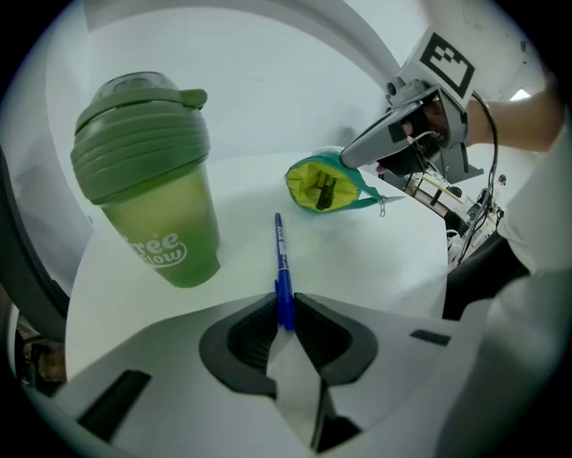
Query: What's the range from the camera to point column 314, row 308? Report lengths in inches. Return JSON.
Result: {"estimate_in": 3.0}
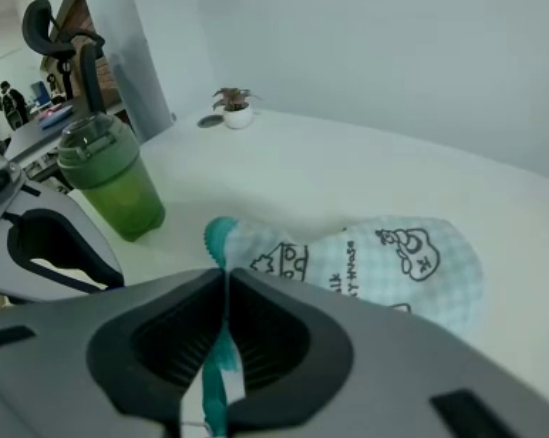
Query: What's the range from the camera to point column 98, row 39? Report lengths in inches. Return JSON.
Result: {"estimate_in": 13.3}
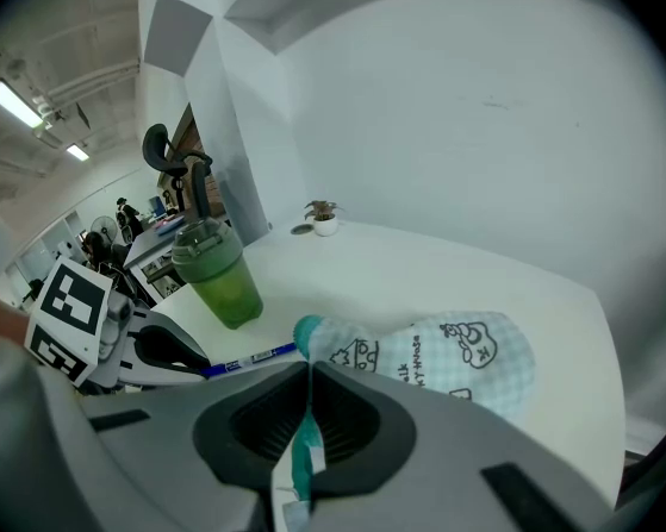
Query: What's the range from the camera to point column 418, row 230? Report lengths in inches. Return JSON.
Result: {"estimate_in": 18.3}
